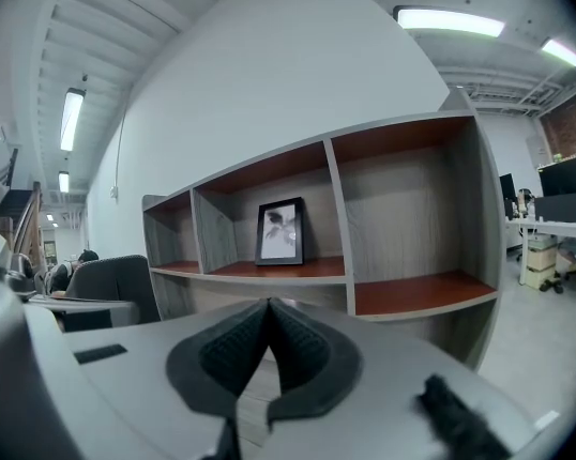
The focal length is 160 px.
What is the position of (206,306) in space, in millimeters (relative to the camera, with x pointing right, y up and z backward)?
(-297, -289, -525)

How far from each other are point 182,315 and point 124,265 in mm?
296

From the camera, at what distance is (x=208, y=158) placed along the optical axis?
478mm

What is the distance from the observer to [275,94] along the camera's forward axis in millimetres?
375

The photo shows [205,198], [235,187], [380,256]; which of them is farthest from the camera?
[235,187]

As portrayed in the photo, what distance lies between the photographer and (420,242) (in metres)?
0.292

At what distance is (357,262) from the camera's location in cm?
34.1

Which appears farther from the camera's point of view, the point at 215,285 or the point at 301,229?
the point at 215,285

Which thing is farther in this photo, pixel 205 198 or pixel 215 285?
pixel 215 285

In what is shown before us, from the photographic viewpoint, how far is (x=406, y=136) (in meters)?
0.219

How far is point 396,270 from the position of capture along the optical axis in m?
0.314

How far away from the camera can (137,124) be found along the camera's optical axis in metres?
0.737

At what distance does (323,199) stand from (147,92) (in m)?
1.528

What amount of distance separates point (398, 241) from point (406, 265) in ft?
0.184

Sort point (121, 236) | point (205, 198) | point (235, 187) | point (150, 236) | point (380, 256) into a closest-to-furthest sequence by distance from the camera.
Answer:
point (380, 256)
point (205, 198)
point (235, 187)
point (150, 236)
point (121, 236)

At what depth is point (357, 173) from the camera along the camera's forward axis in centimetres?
32.6

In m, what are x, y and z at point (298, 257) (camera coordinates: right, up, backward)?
(0.021, -0.055, -0.324)

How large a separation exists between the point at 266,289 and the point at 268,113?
0.492 m

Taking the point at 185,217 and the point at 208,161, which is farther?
the point at 185,217

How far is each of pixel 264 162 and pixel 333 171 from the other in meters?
0.124

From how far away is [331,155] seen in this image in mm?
219

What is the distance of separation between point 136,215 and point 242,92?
91.6 centimetres

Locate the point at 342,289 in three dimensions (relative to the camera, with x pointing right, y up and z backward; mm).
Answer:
(124, -136, -356)
